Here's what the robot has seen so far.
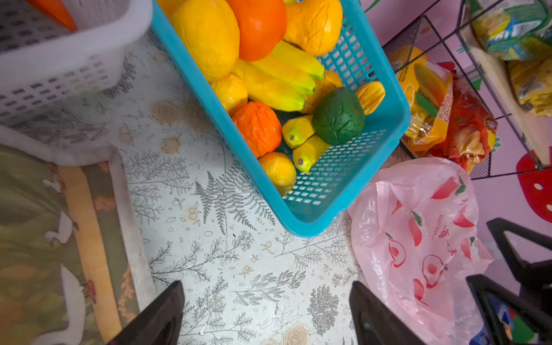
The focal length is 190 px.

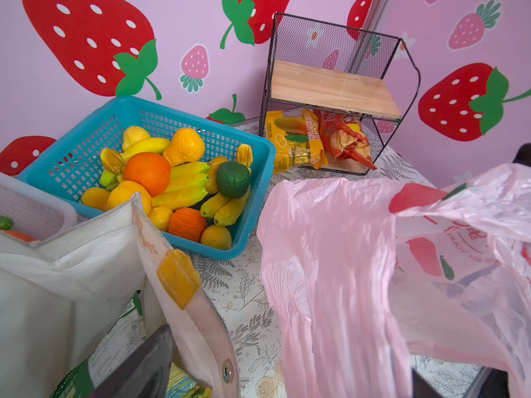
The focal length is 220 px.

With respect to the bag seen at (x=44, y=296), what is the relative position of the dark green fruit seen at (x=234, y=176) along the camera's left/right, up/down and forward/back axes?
right 14.3 cm, up 12.9 cm and forward 20.7 cm
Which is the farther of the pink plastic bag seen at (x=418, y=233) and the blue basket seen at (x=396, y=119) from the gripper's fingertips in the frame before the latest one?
the pink plastic bag
